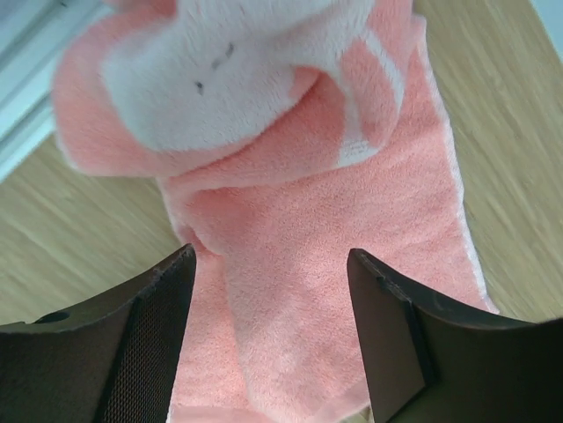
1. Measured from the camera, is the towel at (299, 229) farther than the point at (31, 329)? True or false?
true
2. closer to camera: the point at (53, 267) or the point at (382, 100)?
point at (382, 100)
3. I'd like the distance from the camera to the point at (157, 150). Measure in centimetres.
13.6
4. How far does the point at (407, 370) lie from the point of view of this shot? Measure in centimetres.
8.4
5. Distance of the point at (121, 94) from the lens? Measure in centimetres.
12.3
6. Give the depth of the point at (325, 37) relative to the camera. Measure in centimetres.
13.1
